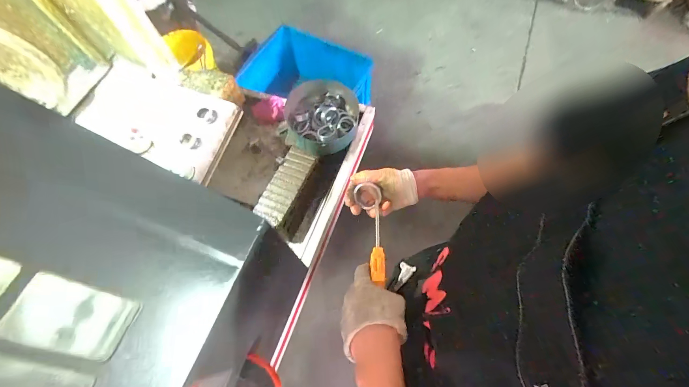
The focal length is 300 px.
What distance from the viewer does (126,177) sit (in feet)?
0.984

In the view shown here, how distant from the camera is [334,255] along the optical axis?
1.390m

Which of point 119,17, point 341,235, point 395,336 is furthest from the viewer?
point 341,235

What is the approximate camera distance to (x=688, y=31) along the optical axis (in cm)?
177.9

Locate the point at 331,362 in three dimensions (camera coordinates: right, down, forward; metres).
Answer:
(-0.060, 0.770, 1.344)

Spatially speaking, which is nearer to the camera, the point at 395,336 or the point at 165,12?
the point at 395,336

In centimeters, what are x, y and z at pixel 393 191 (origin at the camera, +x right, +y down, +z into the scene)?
(8.7, -0.3, 52.9)

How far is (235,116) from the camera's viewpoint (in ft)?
2.498

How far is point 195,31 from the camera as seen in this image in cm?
154.6

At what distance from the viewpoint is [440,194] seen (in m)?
0.531

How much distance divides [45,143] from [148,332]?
0.197 m

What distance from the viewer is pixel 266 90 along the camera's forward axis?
2.073 metres

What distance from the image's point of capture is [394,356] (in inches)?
12.56

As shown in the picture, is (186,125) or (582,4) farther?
(582,4)

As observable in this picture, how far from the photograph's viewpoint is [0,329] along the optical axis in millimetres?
233

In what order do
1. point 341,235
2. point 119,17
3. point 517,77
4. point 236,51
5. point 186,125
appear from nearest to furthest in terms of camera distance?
point 186,125 < point 119,17 < point 341,235 < point 236,51 < point 517,77

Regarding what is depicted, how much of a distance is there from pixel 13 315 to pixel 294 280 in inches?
16.23

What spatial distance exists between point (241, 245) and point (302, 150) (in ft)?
1.643

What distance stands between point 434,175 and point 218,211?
356 mm

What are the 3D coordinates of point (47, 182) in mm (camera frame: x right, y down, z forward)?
(-275, -10, 274)

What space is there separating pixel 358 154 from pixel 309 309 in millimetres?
887

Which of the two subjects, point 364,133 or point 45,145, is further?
point 364,133

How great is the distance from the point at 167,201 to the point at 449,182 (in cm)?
42.9
